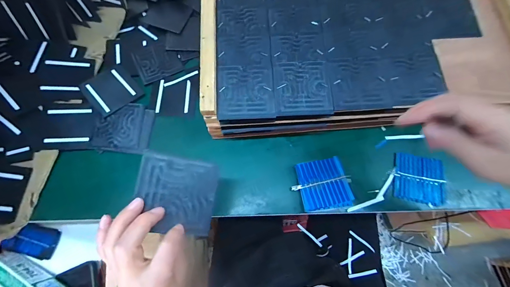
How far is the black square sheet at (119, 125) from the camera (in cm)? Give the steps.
Opposite edges: (94, 128), (152, 128)
Physical size ≈ 9.6 cm
Apparent size = 152 - 94 = 58 px
Focal length ≈ 230 px
Distance = focal length × physical size / apparent size = 230 × 9.6 / 58 = 38.1 cm
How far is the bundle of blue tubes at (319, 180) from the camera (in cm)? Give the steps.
Opposite edges: (292, 190), (348, 179)
Physical size ≈ 8.7 cm
Apparent size = √((348 - 292)² + (190 - 179)²) = 57 px
Distance = focal length × physical size / apparent size = 230 × 8.7 / 57 = 35.1 cm
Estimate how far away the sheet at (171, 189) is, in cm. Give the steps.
Opposite edges: (135, 189), (214, 203)
Physical size ≈ 8.4 cm
Apparent size = √((214 - 135)² + (203 - 189)²) = 80 px
Distance = focal length × physical size / apparent size = 230 × 8.4 / 80 = 24.1 cm
